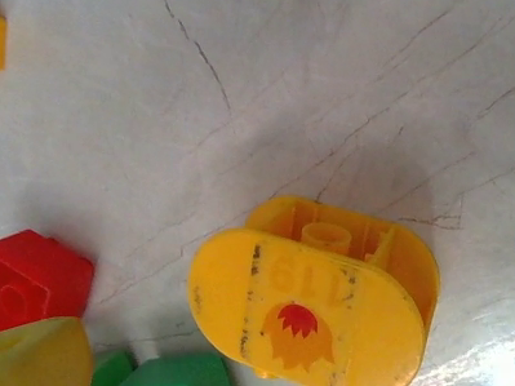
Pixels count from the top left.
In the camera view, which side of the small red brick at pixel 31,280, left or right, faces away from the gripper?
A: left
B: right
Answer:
A
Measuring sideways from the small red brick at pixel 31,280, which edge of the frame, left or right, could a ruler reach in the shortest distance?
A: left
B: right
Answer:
A
